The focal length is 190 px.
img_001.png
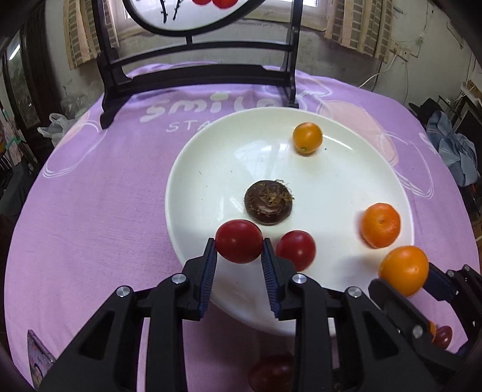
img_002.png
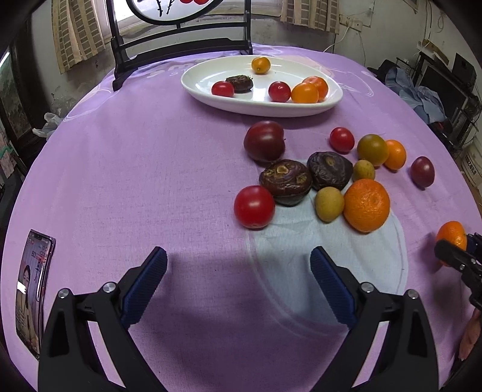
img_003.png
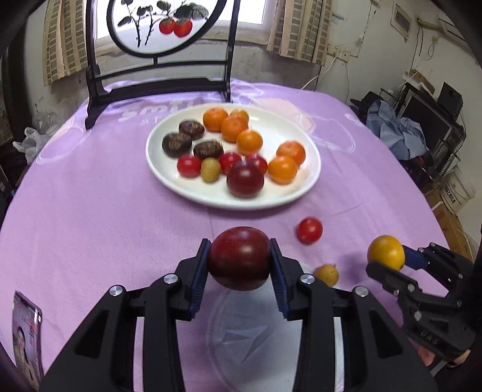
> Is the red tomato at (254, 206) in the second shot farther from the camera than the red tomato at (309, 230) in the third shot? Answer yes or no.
no
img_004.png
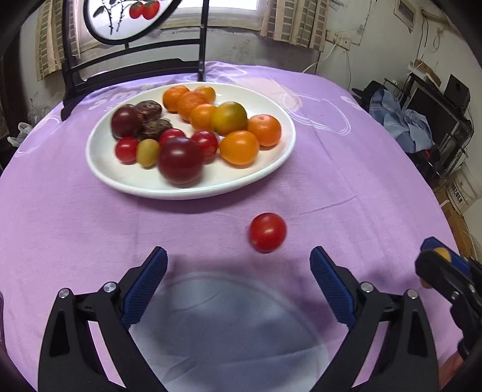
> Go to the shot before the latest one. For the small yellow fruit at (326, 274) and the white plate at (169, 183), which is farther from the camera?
white plate
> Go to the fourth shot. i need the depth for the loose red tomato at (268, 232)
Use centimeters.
13.3
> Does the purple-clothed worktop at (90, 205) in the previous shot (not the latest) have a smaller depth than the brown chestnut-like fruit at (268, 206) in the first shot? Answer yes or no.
no
